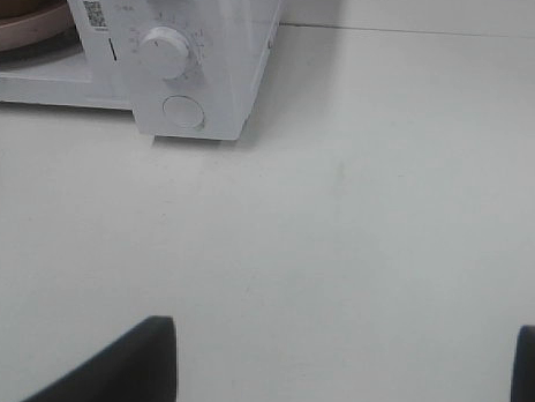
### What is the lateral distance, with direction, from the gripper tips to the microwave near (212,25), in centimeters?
Left 9.8 centimeters

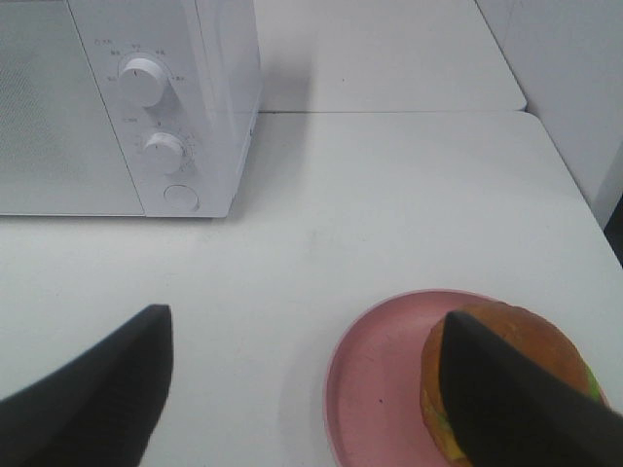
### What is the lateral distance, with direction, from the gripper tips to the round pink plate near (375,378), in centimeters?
Right 5.7 centimeters

